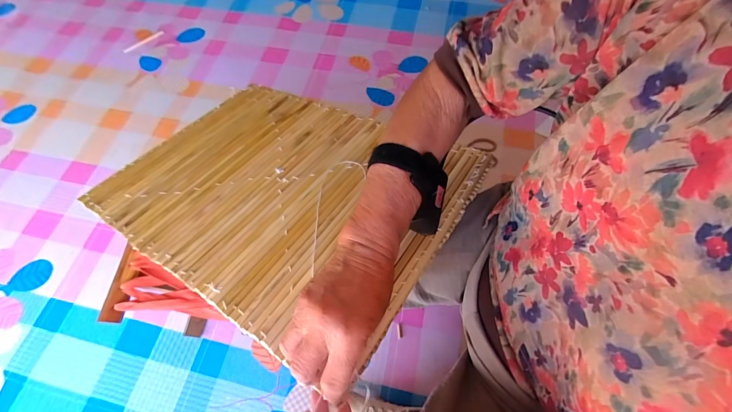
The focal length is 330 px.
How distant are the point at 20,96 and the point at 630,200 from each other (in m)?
1.35

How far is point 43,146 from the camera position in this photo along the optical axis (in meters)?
0.86

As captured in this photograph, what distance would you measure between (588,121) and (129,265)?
1.865 ft

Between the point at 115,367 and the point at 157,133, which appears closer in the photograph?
the point at 115,367

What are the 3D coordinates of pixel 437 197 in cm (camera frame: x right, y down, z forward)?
(7.6, -0.9, 35.3)

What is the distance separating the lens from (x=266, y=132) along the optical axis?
53.6 centimetres

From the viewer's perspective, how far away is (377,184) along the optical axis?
30.6 centimetres

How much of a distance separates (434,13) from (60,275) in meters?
1.14

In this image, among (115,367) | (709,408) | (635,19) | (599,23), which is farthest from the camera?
(115,367)

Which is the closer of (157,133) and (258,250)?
(258,250)

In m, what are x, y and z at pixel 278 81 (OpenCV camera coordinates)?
(-0.256, -0.363, 0.971)

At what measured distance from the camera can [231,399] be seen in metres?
0.62

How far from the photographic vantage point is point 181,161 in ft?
1.64

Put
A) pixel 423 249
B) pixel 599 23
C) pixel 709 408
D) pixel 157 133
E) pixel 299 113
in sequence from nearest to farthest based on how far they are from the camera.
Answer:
pixel 709 408 < pixel 599 23 < pixel 423 249 < pixel 299 113 < pixel 157 133

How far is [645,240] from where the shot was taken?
0.626 ft

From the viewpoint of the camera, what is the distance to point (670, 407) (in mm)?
182

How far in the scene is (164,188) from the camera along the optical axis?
46.5 cm

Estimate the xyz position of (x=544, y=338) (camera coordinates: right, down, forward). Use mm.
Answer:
(147, 108, 274)

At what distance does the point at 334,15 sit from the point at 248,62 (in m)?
0.30

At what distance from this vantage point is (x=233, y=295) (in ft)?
1.17

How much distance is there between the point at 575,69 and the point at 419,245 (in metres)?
0.22

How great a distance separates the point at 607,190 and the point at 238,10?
1.14 metres

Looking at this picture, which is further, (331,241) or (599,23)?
(331,241)
